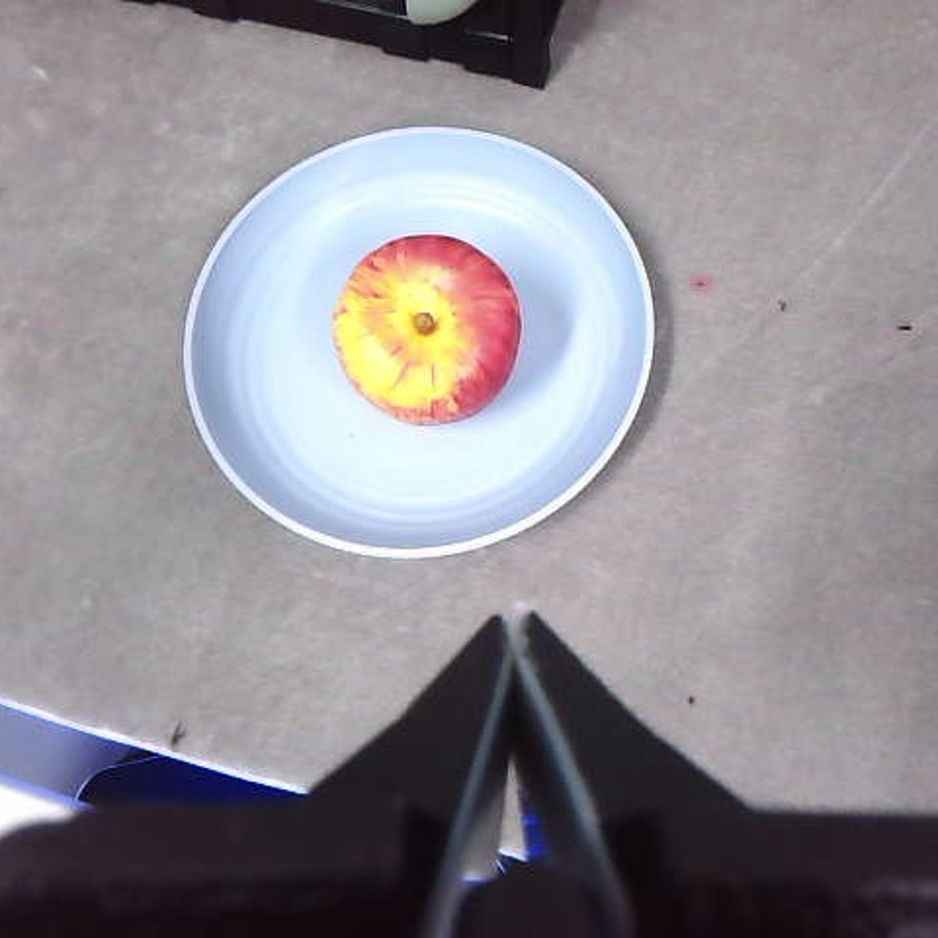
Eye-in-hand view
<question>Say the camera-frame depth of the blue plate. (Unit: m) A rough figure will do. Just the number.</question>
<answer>0.38</answer>
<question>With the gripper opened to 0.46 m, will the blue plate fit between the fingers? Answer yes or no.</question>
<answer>yes</answer>
